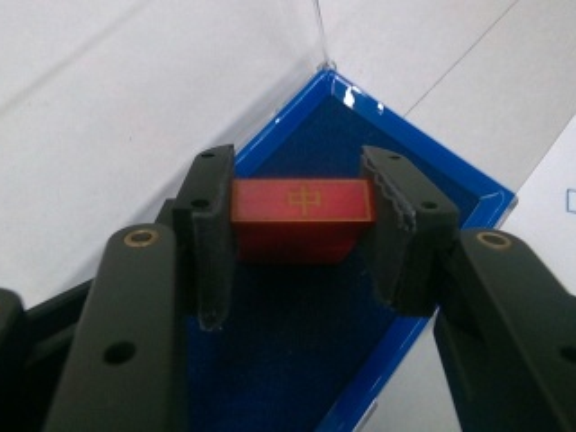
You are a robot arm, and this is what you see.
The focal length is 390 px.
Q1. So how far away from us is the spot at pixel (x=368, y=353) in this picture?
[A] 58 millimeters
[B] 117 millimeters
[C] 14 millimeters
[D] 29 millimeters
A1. [B] 117 millimeters

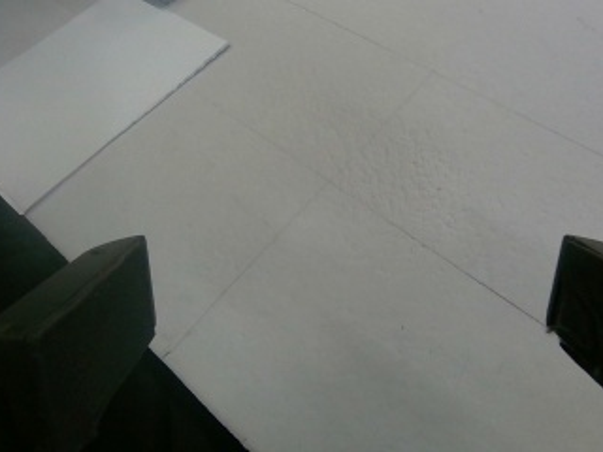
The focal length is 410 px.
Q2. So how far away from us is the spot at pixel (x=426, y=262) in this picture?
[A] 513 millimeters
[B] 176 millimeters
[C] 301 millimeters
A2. [B] 176 millimeters

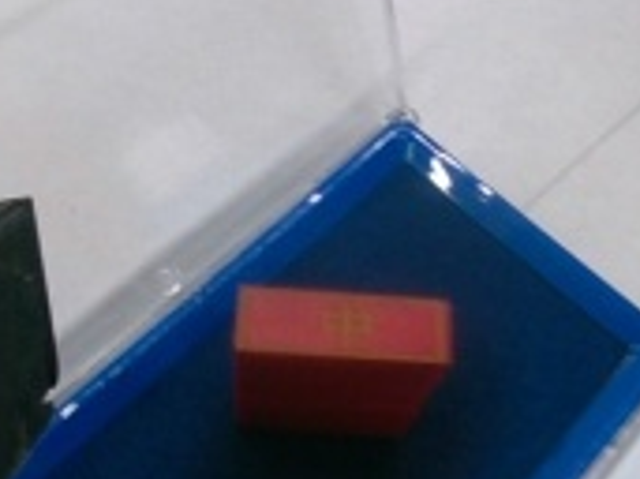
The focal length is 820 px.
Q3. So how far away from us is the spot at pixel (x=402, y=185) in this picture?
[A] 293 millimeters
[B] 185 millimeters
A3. [B] 185 millimeters

